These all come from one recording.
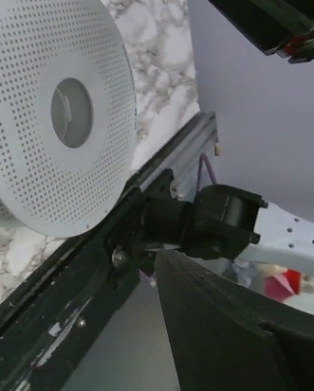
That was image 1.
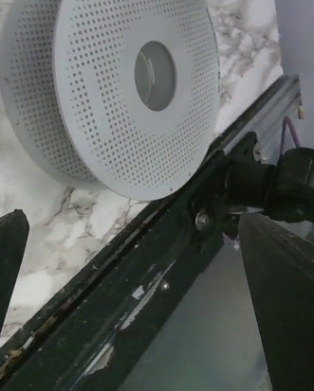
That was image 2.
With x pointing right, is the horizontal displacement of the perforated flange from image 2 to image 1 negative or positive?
negative
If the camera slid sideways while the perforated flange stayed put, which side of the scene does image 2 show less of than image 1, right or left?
right
